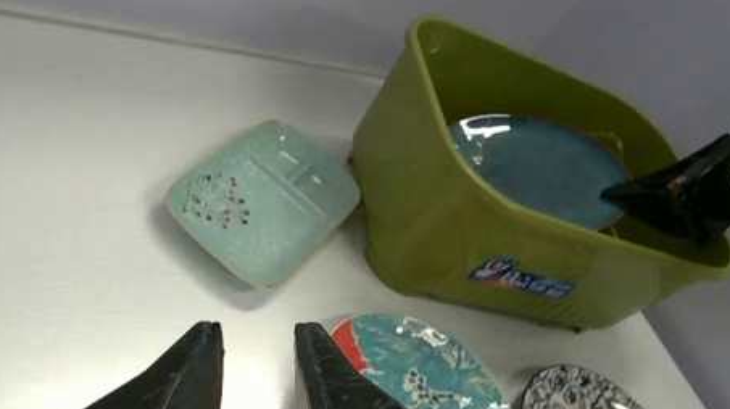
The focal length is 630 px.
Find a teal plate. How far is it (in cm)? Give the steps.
Location: (269, 197)
Edge pixels: (217, 153), (315, 247)
Size in the image = √((315 - 217)² + (247 - 153)²) = 136 px
Real size ≈ 13.2 cm
Distance = focal length · real size / size in the image = 630 · 13.2 / 136 = 61.1 cm
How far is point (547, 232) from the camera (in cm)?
52.0
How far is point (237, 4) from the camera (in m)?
0.733
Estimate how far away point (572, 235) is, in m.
0.523
